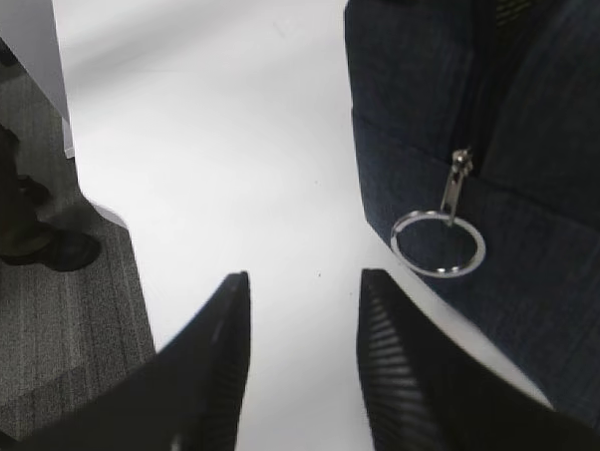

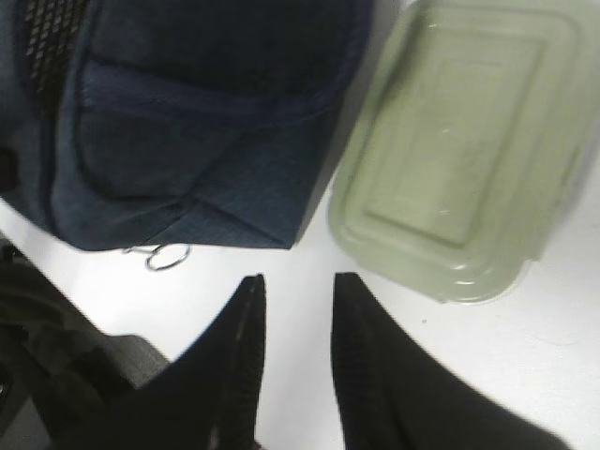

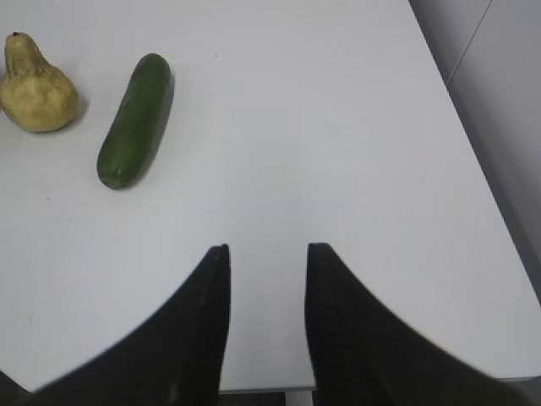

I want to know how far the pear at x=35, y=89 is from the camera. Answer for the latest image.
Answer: Approximately 385 millimeters
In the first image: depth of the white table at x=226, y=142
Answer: Approximately 354 millimeters
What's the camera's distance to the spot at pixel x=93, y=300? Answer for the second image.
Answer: Approximately 447 millimeters
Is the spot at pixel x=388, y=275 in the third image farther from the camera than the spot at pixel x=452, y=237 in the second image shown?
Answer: Yes
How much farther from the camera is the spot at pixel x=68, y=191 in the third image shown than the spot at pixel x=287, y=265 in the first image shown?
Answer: 124 millimeters
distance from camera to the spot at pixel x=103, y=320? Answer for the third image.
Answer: Approximately 324 millimeters
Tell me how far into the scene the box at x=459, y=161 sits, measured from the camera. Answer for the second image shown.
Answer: Approximately 207 millimeters
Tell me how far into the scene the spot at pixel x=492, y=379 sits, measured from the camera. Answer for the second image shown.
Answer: Approximately 246 millimeters
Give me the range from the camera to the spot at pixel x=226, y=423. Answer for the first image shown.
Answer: Approximately 94 millimeters
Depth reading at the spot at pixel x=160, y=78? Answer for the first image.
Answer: Approximately 440 millimeters
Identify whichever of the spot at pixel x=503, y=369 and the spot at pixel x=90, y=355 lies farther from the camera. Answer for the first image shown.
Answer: The spot at pixel x=90, y=355
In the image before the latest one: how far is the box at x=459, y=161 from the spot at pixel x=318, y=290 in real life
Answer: Approximately 142 millimeters
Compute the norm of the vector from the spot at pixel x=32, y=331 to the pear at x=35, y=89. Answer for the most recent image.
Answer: Approximately 214 millimeters
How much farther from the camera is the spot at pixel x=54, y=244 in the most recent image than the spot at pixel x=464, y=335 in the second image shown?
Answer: 102 millimeters
